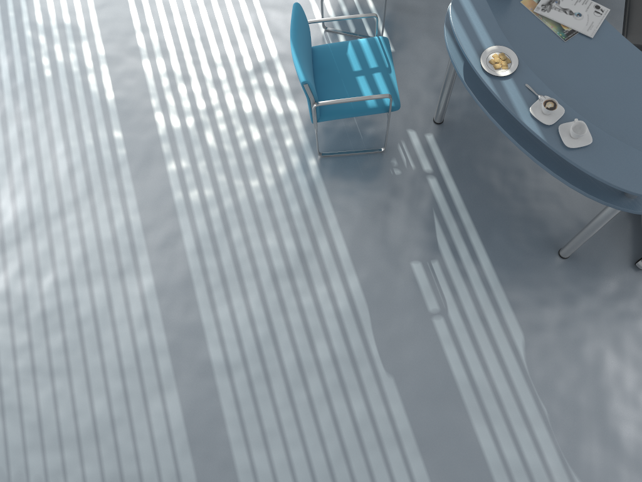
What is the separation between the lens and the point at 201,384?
2846 millimetres

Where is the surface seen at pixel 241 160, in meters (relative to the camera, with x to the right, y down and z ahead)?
(-0.47, -0.47, 3.30)

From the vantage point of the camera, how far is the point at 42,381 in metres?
2.89

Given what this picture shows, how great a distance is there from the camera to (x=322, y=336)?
9.54 ft

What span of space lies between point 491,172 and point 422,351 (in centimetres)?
112

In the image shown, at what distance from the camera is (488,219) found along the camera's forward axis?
310cm

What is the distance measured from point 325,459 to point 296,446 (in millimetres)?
155

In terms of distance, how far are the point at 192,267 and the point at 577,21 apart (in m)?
2.29

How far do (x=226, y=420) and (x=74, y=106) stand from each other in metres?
2.16

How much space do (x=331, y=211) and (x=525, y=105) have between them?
123 cm

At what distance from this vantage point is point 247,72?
352 centimetres

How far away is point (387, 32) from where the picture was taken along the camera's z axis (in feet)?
11.8

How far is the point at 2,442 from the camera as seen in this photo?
279 cm

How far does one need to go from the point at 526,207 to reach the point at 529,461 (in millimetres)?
1332

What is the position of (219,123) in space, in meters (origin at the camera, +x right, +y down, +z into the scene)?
(-0.62, -0.72, 3.40)

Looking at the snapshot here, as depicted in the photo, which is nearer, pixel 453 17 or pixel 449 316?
pixel 453 17

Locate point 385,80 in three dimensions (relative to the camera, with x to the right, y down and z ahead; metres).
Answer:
(0.35, -0.86, 2.97)

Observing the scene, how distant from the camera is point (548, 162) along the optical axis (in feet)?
7.76

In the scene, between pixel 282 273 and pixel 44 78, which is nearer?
pixel 282 273

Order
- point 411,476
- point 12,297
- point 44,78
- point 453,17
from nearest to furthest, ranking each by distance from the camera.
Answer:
point 453,17 < point 411,476 < point 12,297 < point 44,78

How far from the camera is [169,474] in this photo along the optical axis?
270 centimetres

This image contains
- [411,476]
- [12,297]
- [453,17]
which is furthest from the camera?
[12,297]

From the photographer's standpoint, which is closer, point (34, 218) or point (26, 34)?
point (34, 218)
